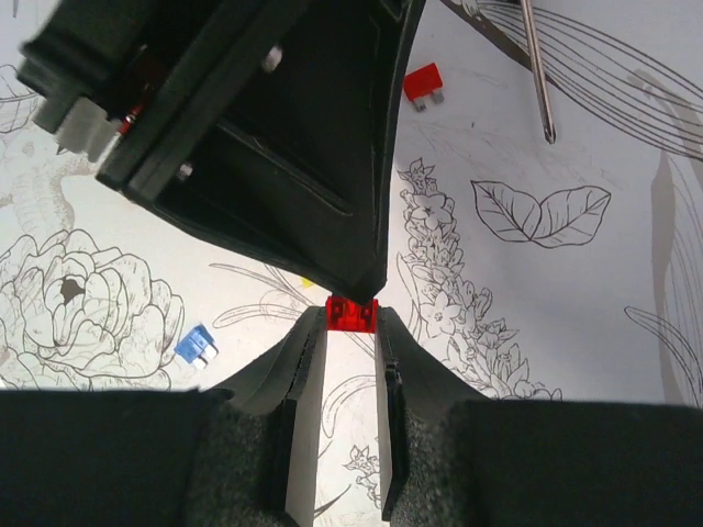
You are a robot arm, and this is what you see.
Relative to the camera, the surface at <267, 368> sits at a depth of 9.0 cm.
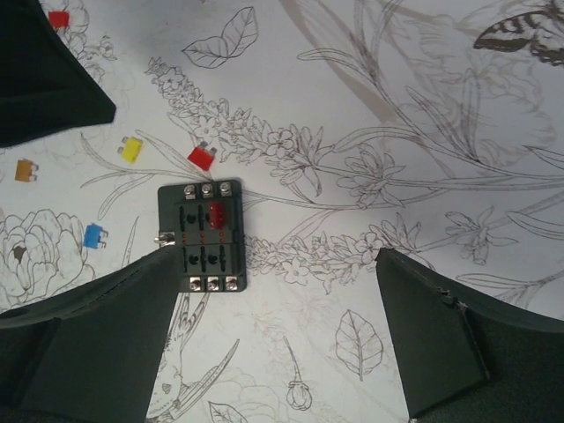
Relative to the camera, the surface at <360, 278> sits at a depth of 24.7 cm.
